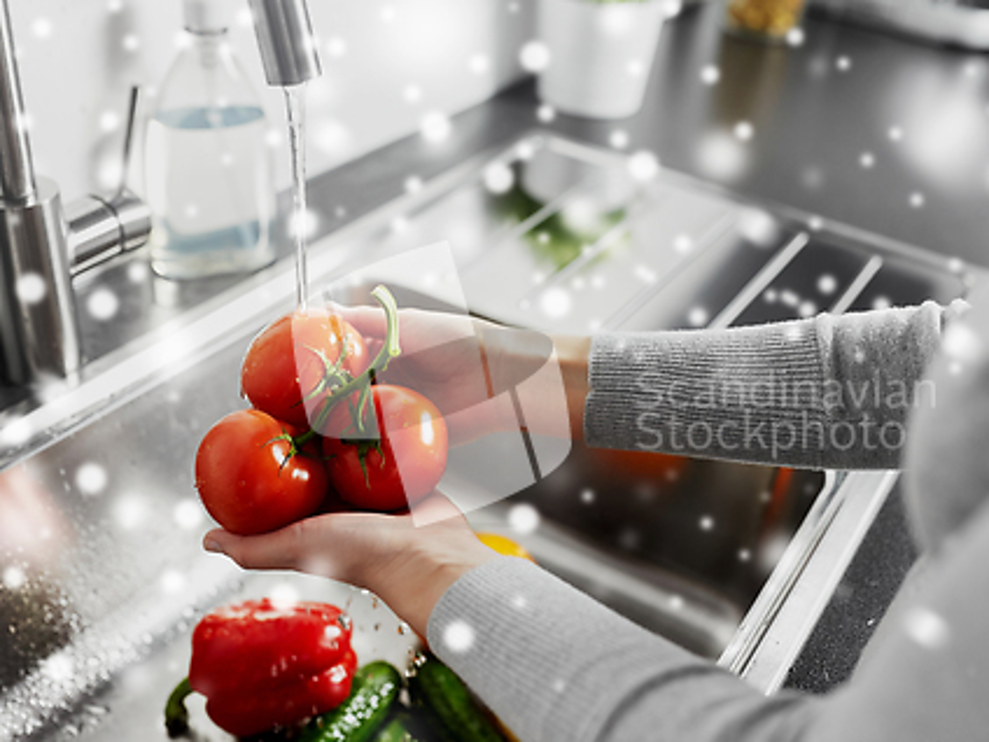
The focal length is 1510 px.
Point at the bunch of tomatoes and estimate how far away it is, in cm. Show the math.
Location: (320, 428)
Opposite edges: (201, 498), (400, 386)
Size in the image = √((400 - 201)² + (498 - 386)²) = 228 px
Physical size ≈ 12.5 cm
Distance from the camera = focal length · physical size / size in the image = 1510 · 12.5 / 228 = 82.8 cm
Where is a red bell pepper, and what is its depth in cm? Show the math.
Location: (267, 666)
Opposite edges: (166, 703), (351, 640)
Size in the image = √((351 - 166)² + (703 - 640)²) = 195 px
Physical size ≈ 11.0 cm
Distance from the camera = focal length · physical size / size in the image = 1510 · 11.0 / 195 = 85.2 cm
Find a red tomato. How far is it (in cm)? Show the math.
Location: (255, 474)
Opposite edges: (201, 444), (316, 509)
Size in the image = √((316 - 201)² + (509 - 444)²) = 132 px
Physical size ≈ 7.0 cm
Distance from the camera = focal length · physical size / size in the image = 1510 · 7.0 / 132 = 80.1 cm
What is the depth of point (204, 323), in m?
1.01
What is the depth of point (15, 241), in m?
0.88
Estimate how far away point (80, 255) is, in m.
0.92
